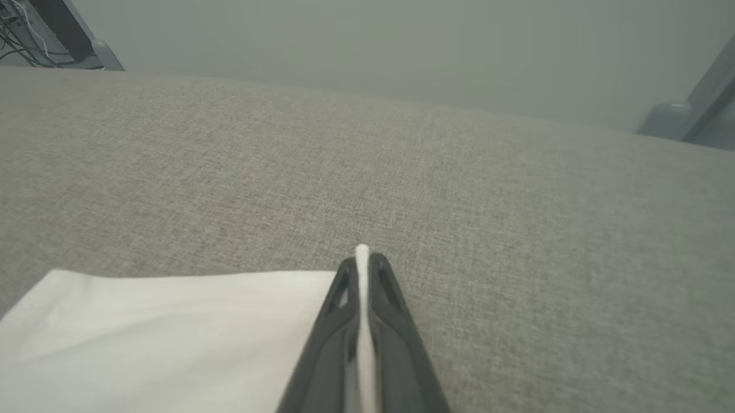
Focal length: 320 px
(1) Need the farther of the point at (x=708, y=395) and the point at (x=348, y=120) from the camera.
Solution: The point at (x=348, y=120).
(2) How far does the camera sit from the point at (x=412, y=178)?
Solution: 12.1cm.
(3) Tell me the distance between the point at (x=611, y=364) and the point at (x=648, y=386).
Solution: 0.8cm.
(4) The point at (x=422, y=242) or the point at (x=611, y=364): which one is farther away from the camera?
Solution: The point at (x=422, y=242).
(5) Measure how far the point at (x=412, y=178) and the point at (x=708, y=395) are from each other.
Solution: 9.8cm.
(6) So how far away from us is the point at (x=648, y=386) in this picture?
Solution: 6.8cm.
